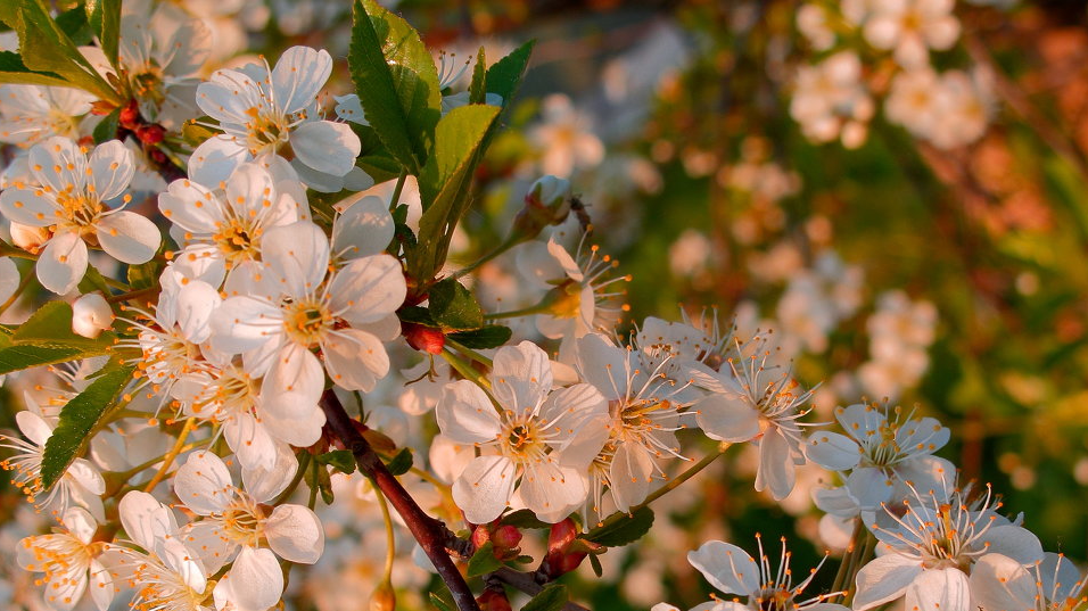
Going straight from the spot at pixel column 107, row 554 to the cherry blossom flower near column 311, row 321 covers 6.6 centimeters.
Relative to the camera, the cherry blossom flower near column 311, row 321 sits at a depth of 21.8 centimeters.
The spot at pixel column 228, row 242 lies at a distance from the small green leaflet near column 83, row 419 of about 3.6 centimeters.
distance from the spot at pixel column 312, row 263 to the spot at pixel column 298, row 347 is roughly 1.3 centimeters
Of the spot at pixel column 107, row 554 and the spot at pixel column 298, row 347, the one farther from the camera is the spot at pixel column 107, row 554.
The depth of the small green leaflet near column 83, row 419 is 22.9 centimeters.
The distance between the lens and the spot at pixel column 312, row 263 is 21.5 centimeters.
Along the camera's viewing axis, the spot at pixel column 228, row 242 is 22.5 centimeters out.
